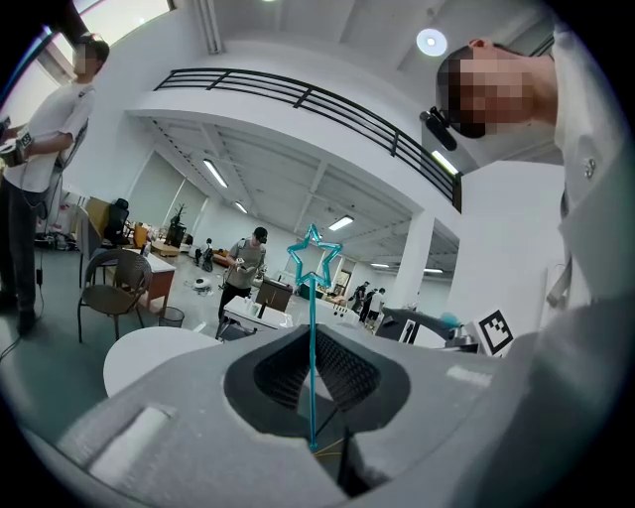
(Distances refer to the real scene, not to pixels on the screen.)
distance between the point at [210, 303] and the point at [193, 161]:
3.85 metres
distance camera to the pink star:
not in view
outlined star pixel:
[315, 255]
